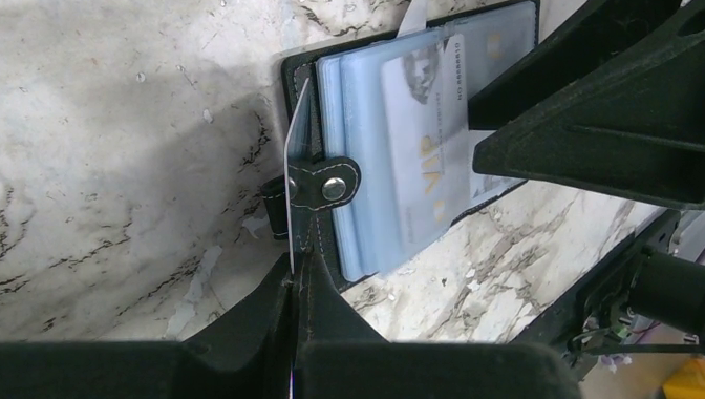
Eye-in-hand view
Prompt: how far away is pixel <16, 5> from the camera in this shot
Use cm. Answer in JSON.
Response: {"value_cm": 10.6}

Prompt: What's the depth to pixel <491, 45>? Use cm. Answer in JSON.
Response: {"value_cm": 21.8}

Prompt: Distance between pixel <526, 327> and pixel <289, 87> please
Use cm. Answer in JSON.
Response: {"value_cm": 27.7}

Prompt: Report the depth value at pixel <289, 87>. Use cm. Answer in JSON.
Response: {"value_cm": 15.9}

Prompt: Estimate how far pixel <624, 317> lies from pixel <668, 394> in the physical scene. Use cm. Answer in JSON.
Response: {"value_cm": 36.5}

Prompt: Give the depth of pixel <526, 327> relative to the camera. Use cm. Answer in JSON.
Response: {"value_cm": 34.8}

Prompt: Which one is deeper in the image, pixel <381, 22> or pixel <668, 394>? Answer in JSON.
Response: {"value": "pixel <668, 394>"}

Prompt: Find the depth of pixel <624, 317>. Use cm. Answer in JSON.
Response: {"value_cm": 44.1}

